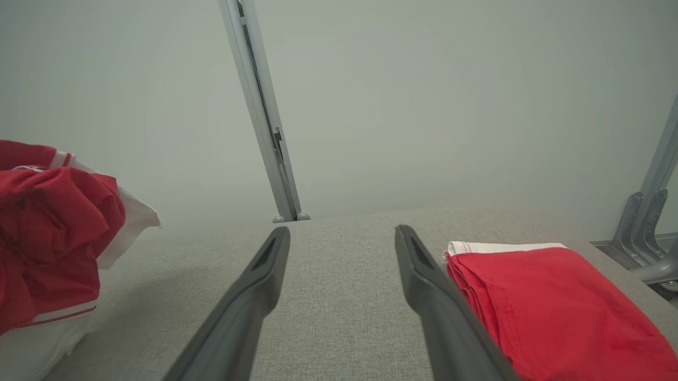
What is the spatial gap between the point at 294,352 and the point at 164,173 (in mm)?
748

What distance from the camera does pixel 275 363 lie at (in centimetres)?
23.8

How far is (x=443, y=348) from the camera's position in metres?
0.061

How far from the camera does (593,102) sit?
23.12 inches

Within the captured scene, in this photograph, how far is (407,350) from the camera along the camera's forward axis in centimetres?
23.3

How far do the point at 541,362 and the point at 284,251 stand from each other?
199 millimetres

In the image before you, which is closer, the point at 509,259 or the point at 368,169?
the point at 509,259

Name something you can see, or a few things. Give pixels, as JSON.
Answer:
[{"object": "garment", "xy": [47, 233]}]

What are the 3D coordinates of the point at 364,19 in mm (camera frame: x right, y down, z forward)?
(61, -418, 563)

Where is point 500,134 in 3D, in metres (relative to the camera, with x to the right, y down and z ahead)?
(0.409, -0.194, 0.646)

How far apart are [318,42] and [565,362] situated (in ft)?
2.214

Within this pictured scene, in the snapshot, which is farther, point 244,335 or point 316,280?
point 316,280

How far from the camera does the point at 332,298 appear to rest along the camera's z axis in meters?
0.297

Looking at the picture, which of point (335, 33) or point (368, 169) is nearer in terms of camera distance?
point (335, 33)

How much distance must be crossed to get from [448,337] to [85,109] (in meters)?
1.004

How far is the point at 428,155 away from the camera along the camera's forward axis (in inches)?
27.18

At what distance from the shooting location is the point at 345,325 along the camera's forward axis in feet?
0.864

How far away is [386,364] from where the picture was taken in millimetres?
224
